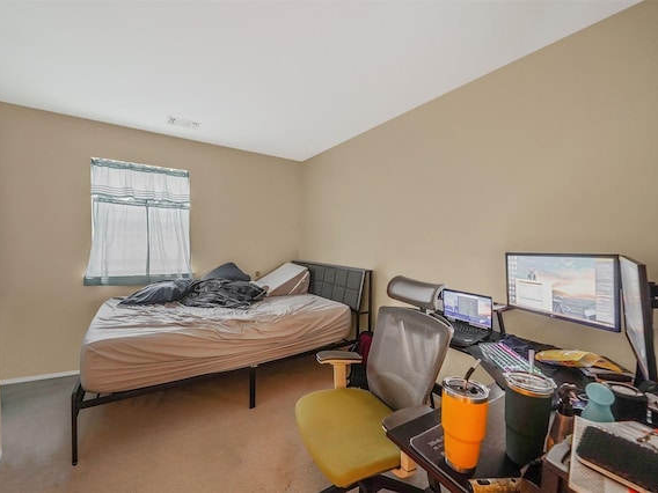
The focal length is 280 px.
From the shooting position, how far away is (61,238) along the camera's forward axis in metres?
2.95

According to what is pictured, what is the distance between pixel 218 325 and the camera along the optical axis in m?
2.36

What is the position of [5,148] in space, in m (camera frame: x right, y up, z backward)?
(-3.11, 0.94, -2.71)

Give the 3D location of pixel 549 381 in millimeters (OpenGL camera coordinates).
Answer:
(559, -341, -703)

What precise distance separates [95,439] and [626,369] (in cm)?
328

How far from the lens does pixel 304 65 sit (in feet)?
6.60

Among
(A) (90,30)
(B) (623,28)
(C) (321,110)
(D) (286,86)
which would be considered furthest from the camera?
(C) (321,110)

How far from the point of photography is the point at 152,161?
3.37 m

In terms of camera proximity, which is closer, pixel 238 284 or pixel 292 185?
pixel 238 284

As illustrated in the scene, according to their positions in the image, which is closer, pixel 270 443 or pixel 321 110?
pixel 270 443

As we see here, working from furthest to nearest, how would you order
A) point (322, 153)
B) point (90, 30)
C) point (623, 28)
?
point (322, 153) → point (90, 30) → point (623, 28)

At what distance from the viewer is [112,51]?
1905 millimetres

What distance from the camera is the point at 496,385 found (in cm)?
129

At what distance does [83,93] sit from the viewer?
246 centimetres

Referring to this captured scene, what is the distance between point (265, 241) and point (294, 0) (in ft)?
10.0

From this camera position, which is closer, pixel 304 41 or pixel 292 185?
pixel 304 41

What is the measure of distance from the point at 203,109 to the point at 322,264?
2.19m

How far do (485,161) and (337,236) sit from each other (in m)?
1.96

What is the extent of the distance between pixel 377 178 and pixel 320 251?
4.58 feet

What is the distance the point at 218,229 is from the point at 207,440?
2.51 meters

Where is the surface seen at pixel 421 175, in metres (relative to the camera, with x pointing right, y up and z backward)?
(0.85, 0.66, -2.56)

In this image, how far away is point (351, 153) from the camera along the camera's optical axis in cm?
340

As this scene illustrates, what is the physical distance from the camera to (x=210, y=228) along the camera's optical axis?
12.3 ft
